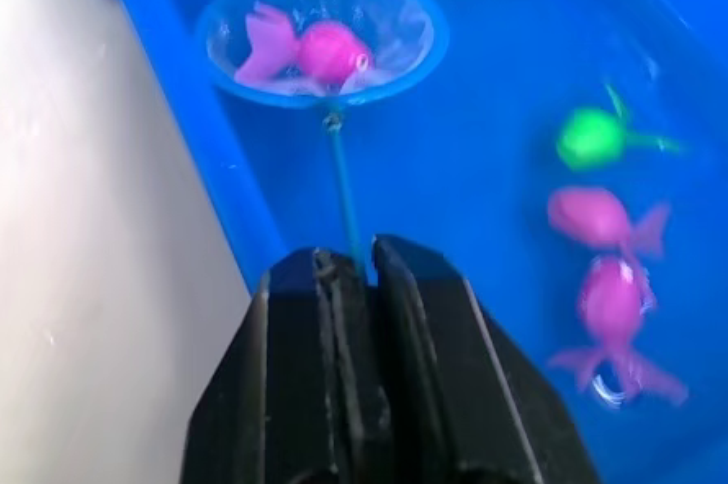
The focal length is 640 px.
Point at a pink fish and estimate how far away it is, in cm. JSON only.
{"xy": [308, 49], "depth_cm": 18.2}
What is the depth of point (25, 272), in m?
0.194
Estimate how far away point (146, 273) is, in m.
0.194
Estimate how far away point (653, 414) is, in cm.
16.3
